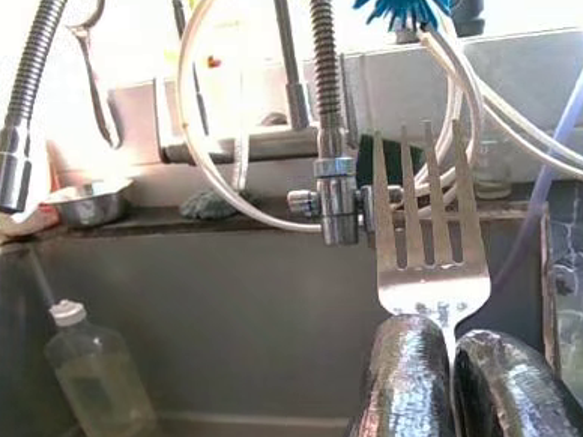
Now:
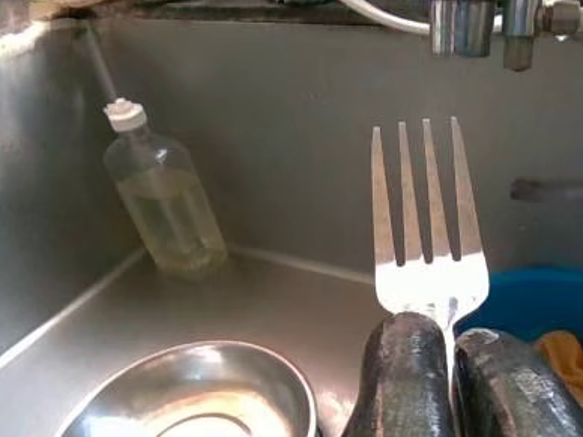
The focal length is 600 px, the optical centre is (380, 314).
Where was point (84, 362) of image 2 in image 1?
out of view
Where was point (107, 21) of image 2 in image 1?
[48, 243]
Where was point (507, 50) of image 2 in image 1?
[369, 239]
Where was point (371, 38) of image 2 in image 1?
[271, 238]
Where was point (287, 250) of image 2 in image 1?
[210, 409]
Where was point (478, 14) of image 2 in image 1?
[348, 221]
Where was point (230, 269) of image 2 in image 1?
[160, 433]
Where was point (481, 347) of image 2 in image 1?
on the gripper
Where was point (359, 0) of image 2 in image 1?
[259, 212]
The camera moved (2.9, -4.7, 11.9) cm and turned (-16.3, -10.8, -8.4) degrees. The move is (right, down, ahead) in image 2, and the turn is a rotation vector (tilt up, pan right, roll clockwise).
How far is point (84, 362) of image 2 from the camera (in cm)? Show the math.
In image 1: out of view, so can't triangulate
Depth by eye ~ 50.5 cm
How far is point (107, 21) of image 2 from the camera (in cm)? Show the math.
In image 1: (48, 243)
Lens distortion: small
Without the rotation = (48, 243) rotated by (16.3, 10.8, 8.4) degrees = (188, 31)
Disparity in x = 188 - 107 = 81 px
Pixels from centre = 188 - 380 = -192 px
Depth = (focal length * move right - pixels from centre * move ahead) / disparity = (600 * 2.9 - (-192) * 11.9) / 81 = (1740 - (-2284.8)) / 81 = 4024.8 / 81 = 49.7 cm
